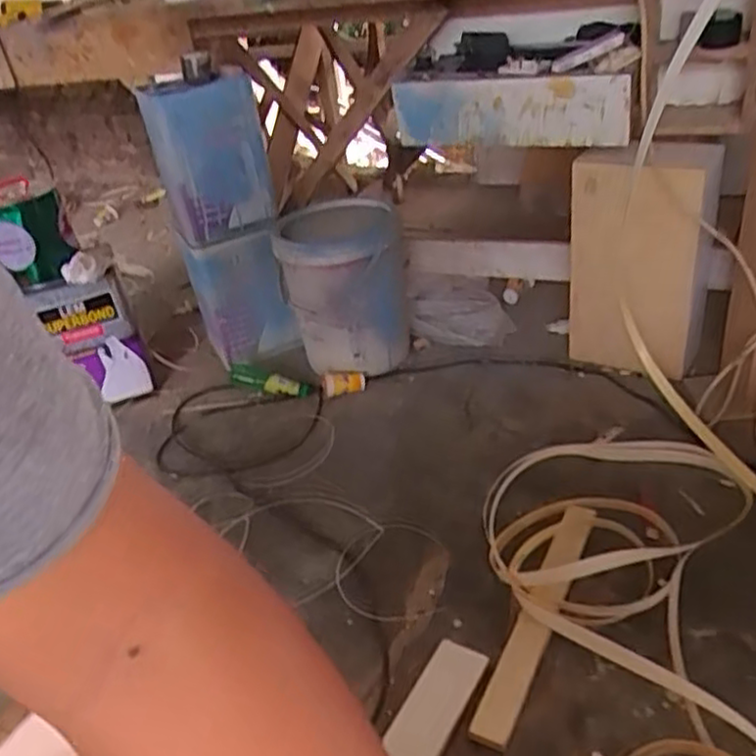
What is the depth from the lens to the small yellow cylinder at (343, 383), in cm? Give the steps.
Edges: (322, 387), (365, 377)
Physical span parallel to the image plane ~ 10.8 cm
Apparent span = sqrt((365 - 322)**2 + (387 - 377)**2) = 44 px
Focal length ~ 720 px
Distance = focal length * physical span / apparent span = 720 * 10.8 / 44 = 176.7 cm
